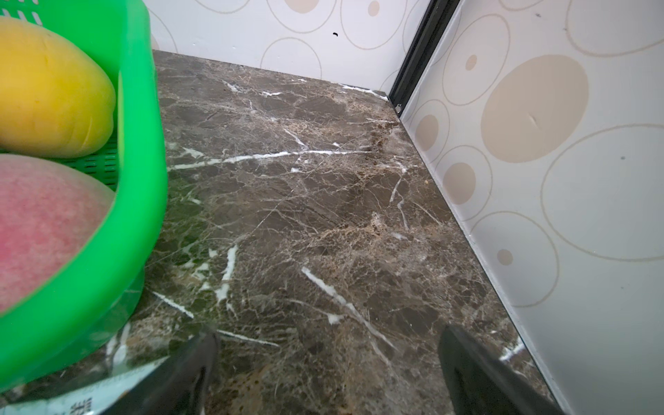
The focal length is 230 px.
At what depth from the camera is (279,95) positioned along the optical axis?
319 mm

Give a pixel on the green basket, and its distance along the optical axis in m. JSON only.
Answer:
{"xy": [144, 180], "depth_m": 0.082}

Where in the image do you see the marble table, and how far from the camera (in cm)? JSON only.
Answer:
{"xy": [323, 215], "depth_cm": 21.9}

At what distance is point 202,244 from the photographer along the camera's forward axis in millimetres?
174

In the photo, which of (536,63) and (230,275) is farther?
(536,63)

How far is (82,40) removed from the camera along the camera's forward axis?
0.18 metres

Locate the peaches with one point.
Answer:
(43, 223)

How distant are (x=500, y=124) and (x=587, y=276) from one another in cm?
17.3

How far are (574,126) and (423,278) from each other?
0.20 meters

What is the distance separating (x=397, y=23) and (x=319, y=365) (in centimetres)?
45.2

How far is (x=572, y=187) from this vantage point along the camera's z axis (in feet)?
0.73

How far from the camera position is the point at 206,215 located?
0.616ft

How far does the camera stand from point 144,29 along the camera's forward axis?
0.14 metres

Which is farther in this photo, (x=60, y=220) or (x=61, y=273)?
(x=60, y=220)

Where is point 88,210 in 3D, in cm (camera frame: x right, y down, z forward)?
(-10.7, 0.2, 10.2)

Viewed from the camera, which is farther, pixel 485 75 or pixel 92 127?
pixel 485 75

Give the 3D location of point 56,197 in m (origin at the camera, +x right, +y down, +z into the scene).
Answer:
(-0.112, -0.003, 0.095)

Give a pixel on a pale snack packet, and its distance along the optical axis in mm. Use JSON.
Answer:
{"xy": [71, 402], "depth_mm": 104}

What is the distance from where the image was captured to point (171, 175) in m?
0.20

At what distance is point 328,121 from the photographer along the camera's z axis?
0.31 metres

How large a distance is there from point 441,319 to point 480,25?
357mm
